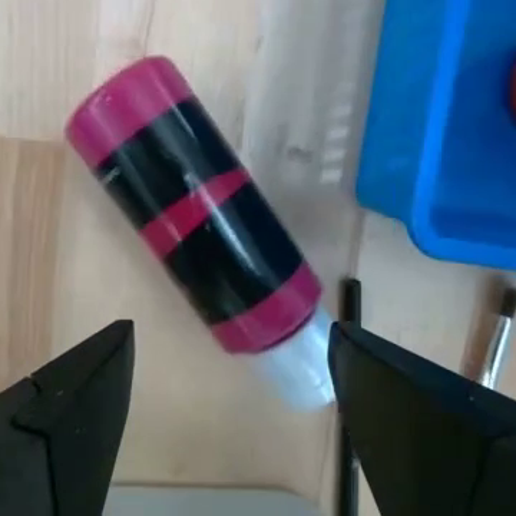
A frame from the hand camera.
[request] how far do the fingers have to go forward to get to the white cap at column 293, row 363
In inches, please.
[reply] 0.5 inches
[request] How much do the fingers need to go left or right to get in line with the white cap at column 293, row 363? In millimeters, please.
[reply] 17 millimeters to the right
